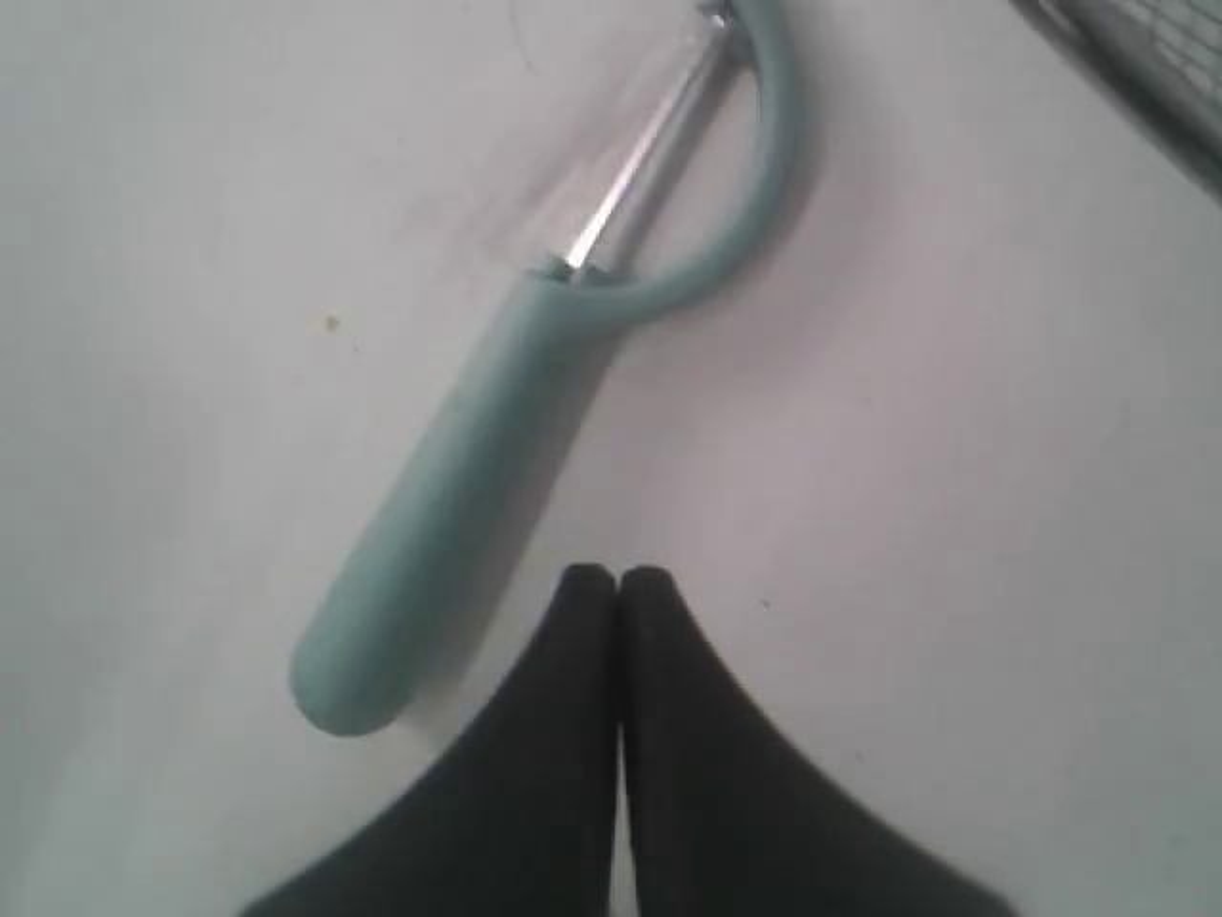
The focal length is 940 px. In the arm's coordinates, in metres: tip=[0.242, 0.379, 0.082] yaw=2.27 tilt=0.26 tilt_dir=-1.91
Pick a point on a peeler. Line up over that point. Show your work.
Peeler: pixel (459, 516)
Going straight down, the gripper lands at: (656, 550)
Gap right in the image ≈ -0.037 m
Gap up in the image ≈ 0.006 m
Image right, in the arm's axes = (cos(yaw), sin(yaw)) = (cos(2.27), sin(2.27)) = (-0.644, 0.765)
Image up, in the arm's axes = (-sin(yaw), cos(yaw)) = (-0.765, -0.644)
Move = gap right × image right + gap up × image up = -0.037 × (-0.644, 0.765) + 0.006 × (-0.765, -0.644) = (0.019, -0.032) m
Goal = tip + move = (0.242, 0.379) + (0.019, -0.032) = (0.261, 0.347) m
Distance to move = √(0.019² + (-0.032)²) = 0.037 m
Lined up before moving (within 0.02 m)? 0.037 ≥ 0.02, so no
